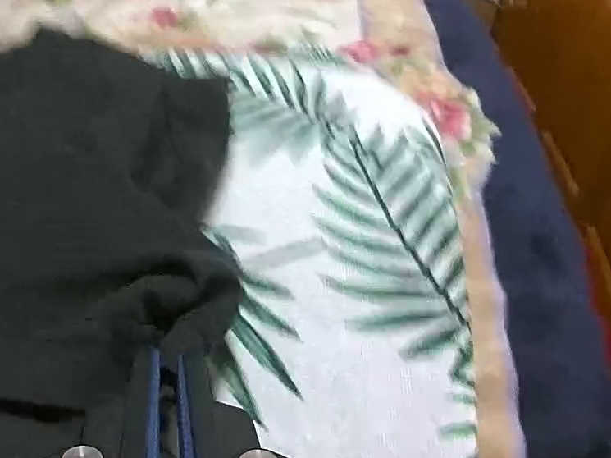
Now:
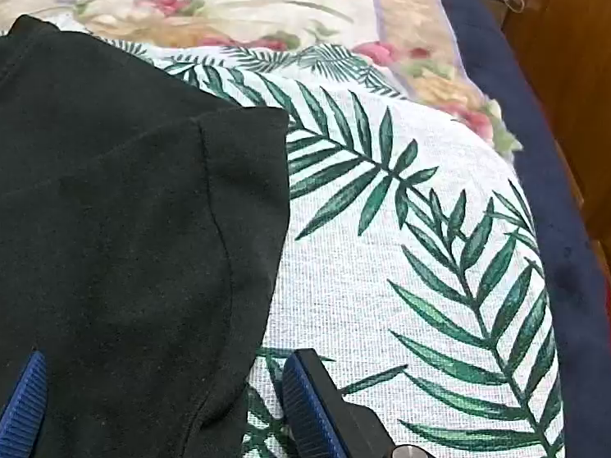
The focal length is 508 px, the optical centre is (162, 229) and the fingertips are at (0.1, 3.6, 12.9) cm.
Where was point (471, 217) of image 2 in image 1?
[384, 143]
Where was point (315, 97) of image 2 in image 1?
[262, 71]
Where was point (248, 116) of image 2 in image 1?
[203, 84]
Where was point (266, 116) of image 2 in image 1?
[216, 82]
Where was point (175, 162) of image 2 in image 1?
[147, 117]
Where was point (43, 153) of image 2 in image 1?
[50, 120]
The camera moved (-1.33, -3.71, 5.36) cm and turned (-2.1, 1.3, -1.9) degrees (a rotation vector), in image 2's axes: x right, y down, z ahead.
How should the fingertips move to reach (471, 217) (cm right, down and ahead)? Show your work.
Same point in image 1: (384, 143)
Lens distortion: too large to triangulate
Depth by eye ≈ 15.3 cm
Right of the camera ≈ 10.8 cm
Down from the camera ≈ -0.4 cm
From the fingertips = (right, down, depth) − fingertips = (10.8, -0.4, 15.3) − (0.1, 3.6, 12.9) = (10.7, -4.0, 2.4) cm
Would closing now pinch that exact spot? no
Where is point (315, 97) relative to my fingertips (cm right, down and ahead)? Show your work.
Same point in image 1: (262, 71)
Lens distortion: small
Without the rotation = (262, 71) rotated by (2.1, -1.3, 1.9) degrees = (257, 54)
Parallax in x = 257 − 315 = -58 px
Pixels from centre = 257 − 162 = 95 px
Depth = (focal length × move right − pixels from centre × move ahead) ÷ parallax = (508 × (-1.33) − 95 × 5.36) ÷ (-58) = (-675.64 − 509.2) ÷ (-58) = -1184.84 ÷ (-58) = 20.4 cm
Right of the camera ≈ 6.5 cm
Down from the camera ≈ -5.6 cm
From the fingertips = (right, down, depth) − fingertips = (6.5, -5.6, 20.4) − (0.1, 3.6, 12.9) = (6.4, -9.2, 7.5) cm
Would closing now pinch that exact spot? no
